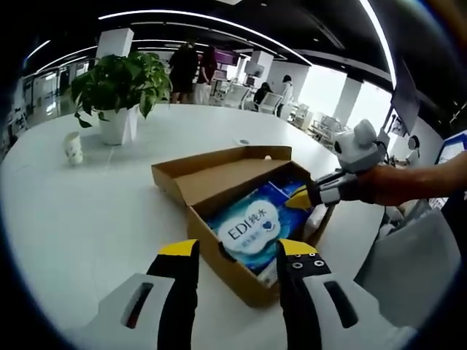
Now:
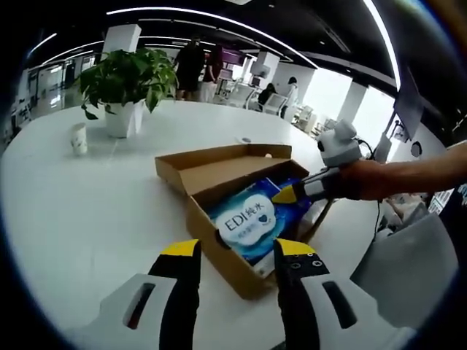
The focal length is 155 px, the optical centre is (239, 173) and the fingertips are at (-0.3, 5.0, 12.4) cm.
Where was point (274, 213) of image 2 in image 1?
[278, 218]
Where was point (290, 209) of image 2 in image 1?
[295, 214]
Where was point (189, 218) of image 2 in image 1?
[189, 228]
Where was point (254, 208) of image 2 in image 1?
[257, 214]
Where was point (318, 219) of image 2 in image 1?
[322, 223]
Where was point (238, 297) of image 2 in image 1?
[245, 305]
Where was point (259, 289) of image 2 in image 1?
[265, 299]
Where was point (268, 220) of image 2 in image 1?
[273, 226]
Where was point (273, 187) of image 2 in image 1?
[277, 192]
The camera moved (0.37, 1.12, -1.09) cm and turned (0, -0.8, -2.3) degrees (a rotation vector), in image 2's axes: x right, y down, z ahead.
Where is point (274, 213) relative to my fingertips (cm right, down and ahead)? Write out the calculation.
In image 1: (278, 218)
Lens distortion: small
Corrected for the turn = (278, 218) rotated by (0, 0.8, 2.3) degrees = (278, 220)
Shift in y = 220 - 213 = 7 px, too small to triangulate
Estimated depth ~ 24.7 cm
Right of the camera ~ 6.0 cm
Down from the camera ~ 6.6 cm
From the fingertips = (right, down, depth) - fingertips = (6.0, 6.6, 24.7) - (-0.3, 5.0, 12.4) = (6.3, 1.6, 12.3) cm
Would closing now pinch that exact spot? no
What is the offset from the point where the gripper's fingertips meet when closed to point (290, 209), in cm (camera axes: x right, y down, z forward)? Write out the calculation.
In image 1: (295, 214)
Lens distortion: small
Corrected for the turn = (295, 214) rotated by (0, 0.8, 2.3) degrees = (296, 216)
Shift in y = 216 - 209 = 7 px, too small to triangulate
Estimated depth ~ 26.2 cm
Right of the camera ~ 9.1 cm
Down from the camera ~ 6.4 cm
From the fingertips = (right, down, depth) - fingertips = (9.1, 6.4, 26.2) - (-0.3, 5.0, 12.4) = (9.4, 1.4, 13.8) cm
Would closing now pinch that exact spot? no
